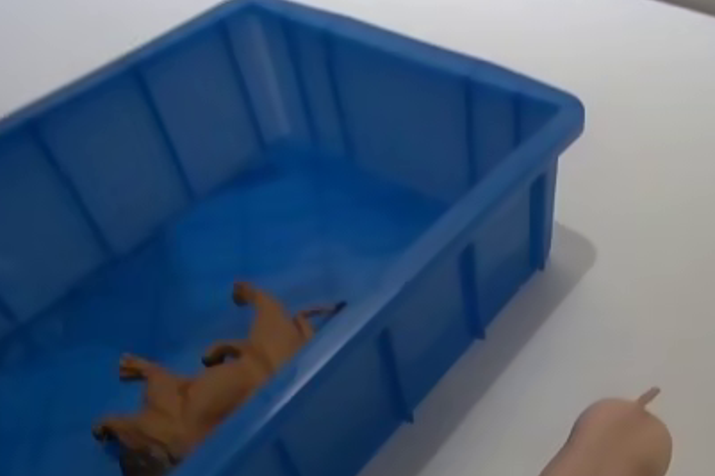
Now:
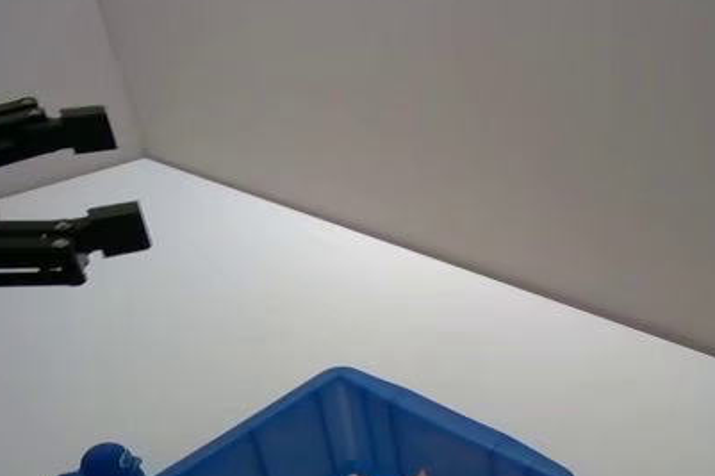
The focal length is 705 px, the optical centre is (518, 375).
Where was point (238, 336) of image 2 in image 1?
[120, 9]
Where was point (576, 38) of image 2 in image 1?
out of view
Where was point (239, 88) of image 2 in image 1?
out of view
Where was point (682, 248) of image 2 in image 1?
out of view
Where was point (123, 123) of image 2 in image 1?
out of view
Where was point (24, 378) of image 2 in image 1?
out of view
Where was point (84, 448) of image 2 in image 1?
out of view
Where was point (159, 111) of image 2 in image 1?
out of view
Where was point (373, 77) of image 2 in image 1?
out of view
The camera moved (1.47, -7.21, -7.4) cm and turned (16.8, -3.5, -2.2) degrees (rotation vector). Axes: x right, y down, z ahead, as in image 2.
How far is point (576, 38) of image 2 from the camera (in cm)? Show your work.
Match in image 1: out of view, so can't triangulate
Depth ≈ 52.1 cm
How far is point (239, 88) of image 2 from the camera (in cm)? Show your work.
Match in image 1: out of view, so can't triangulate
Depth ≈ 79.1 cm
